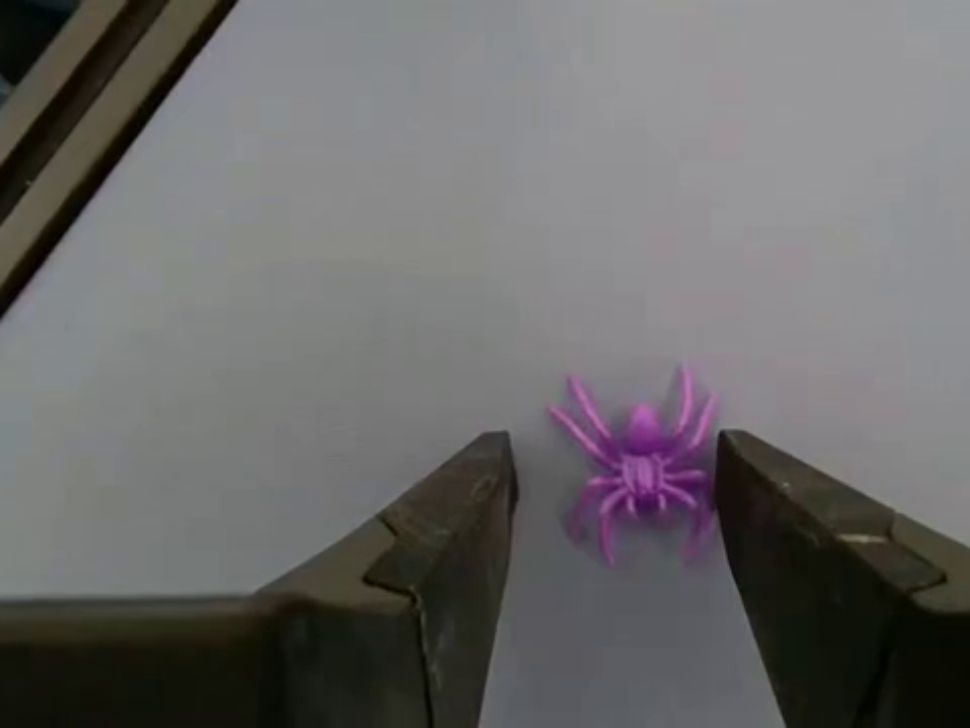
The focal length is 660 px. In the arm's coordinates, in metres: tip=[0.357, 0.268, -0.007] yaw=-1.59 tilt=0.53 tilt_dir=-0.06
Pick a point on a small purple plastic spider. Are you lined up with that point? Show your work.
Small purple plastic spider: at (639, 464)
Going straight down, the gripper lands at: (609, 472)
Gap right in the image ≈ 0.004 m
Gap up in the image ≈ 0.002 m
Image right, in the arm's axes = (cos(yaw), sin(yaw)) = (cos(-1.59), sin(-1.59)) = (-0.019, -1.000)
Image up, in the arm's axes = (-sin(yaw), cos(yaw)) = (1.000, -0.019)
Move = gap right * image right + gap up * image up = 0.004 * (-0.019, -1.000) + 0.002 * (1.000, -0.019) = (0.002, -0.004) m
New position = tip + move = (0.357, 0.268) + (0.002, -0.004) = (0.359, 0.264) m
Length of the move = sqrt(0.002^2 + (-0.004)^2) = 0.004 m
Lined up (within 0.02 m)? 0.004 < 0.02, so yes
